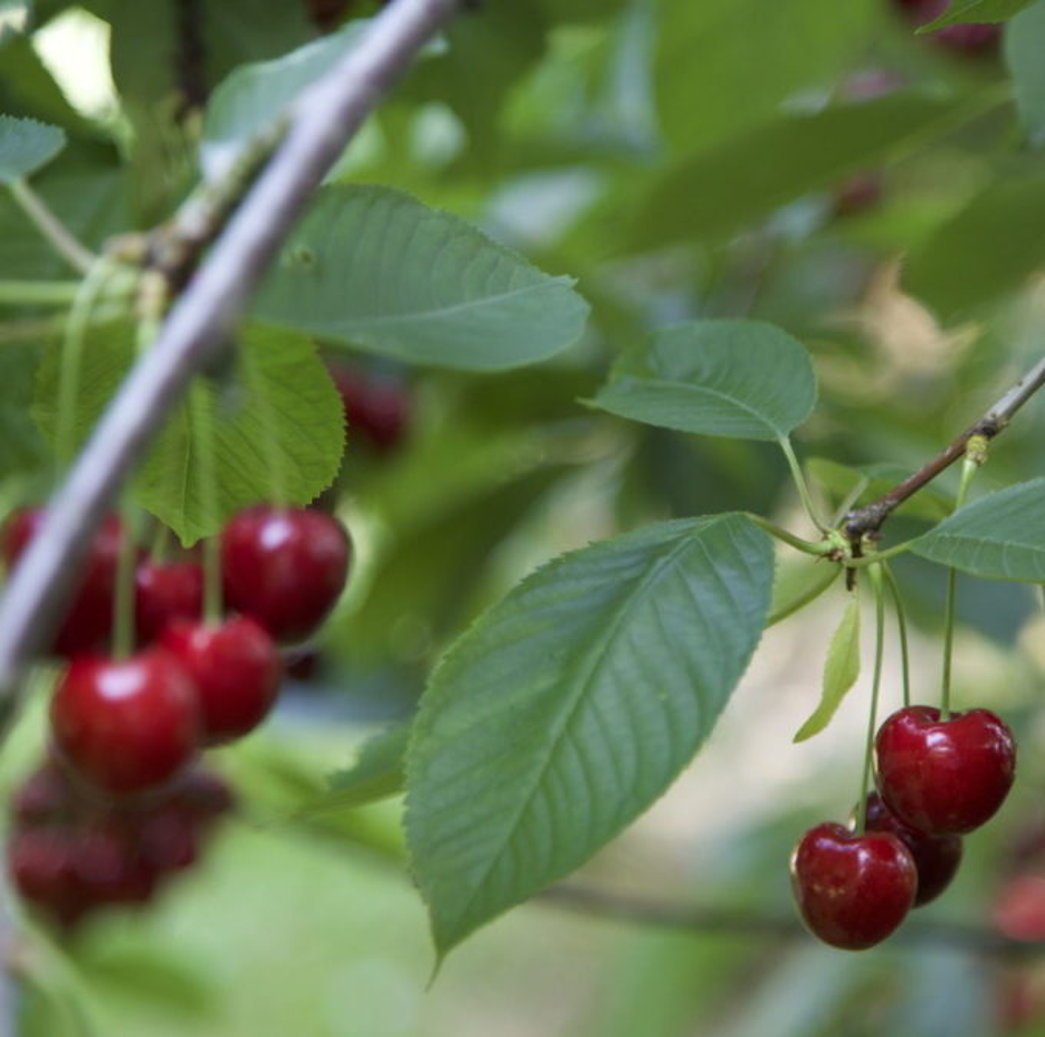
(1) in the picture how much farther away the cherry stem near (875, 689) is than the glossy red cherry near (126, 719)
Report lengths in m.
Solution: I'd say 0.078 metres.
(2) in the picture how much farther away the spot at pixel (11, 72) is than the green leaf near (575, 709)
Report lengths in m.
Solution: I'd say 0.169 metres.
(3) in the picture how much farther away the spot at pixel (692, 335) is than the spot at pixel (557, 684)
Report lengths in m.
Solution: I'd say 0.076 metres.
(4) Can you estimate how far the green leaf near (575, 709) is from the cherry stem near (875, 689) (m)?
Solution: That's roughly 0.066 metres.
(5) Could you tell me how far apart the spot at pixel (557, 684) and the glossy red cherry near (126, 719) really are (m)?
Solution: Just about 0.077 metres.
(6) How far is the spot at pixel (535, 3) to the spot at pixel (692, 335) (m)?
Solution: 0.152 metres
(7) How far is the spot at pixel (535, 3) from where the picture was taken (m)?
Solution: It's 0.597 metres away.
